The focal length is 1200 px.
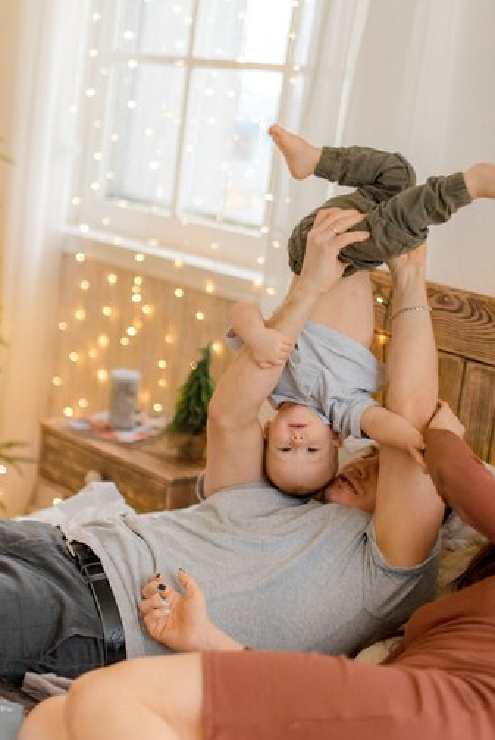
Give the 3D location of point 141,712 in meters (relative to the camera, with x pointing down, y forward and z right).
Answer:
(0.40, 1.42, -0.12)

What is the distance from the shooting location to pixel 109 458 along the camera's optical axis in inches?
119

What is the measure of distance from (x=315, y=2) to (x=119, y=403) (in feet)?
3.76

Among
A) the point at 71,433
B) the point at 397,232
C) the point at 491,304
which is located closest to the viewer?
the point at 397,232

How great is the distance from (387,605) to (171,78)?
6.43ft

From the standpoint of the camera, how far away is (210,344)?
3.05m

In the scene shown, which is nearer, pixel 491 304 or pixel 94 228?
pixel 491 304

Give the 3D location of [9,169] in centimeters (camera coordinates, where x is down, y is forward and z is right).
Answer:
(-61, 364, -73)

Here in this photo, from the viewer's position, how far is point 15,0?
142 inches

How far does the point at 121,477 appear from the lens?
9.85ft

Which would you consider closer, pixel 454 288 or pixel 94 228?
pixel 454 288

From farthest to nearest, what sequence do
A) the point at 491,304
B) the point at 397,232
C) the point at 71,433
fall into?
the point at 71,433 → the point at 491,304 → the point at 397,232

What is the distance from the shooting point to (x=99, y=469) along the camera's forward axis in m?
3.08

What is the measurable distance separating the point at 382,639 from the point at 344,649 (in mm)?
64

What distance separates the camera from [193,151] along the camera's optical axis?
3392 millimetres

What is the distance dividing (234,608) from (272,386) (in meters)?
0.38

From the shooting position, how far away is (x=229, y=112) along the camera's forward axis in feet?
10.7

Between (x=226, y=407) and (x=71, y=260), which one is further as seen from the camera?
(x=71, y=260)

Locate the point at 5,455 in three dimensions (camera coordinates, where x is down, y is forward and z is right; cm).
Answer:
(26, 356, -72)

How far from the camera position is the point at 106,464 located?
3.05 metres

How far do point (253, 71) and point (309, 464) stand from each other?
147cm

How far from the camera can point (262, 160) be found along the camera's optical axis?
3213 mm

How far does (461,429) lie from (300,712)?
732 millimetres
